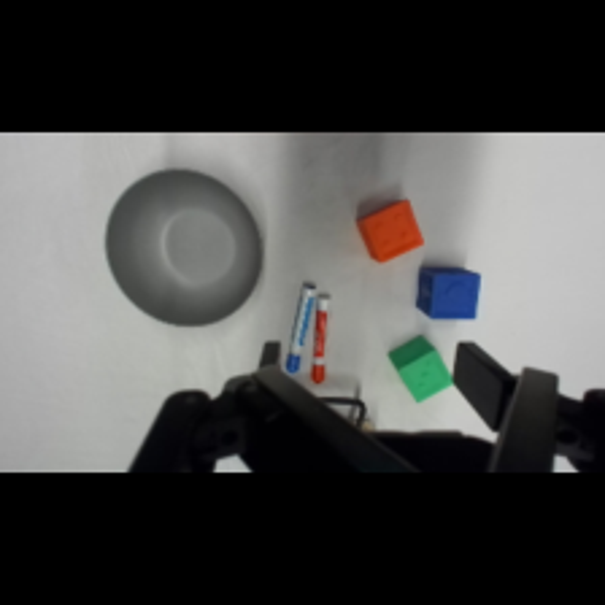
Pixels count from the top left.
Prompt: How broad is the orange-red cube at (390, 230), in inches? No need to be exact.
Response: I'd say 2 in.

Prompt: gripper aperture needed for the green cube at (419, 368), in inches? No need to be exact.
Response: Looks like 2 in.

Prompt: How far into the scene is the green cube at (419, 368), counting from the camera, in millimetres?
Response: The camera is 407 mm from the green cube at (419, 368).

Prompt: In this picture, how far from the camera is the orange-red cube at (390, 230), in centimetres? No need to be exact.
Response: Estimated at 37 cm.

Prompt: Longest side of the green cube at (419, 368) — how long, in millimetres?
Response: Probably 74 mm.

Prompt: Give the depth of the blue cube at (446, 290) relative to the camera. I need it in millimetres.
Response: 381 mm from the camera.

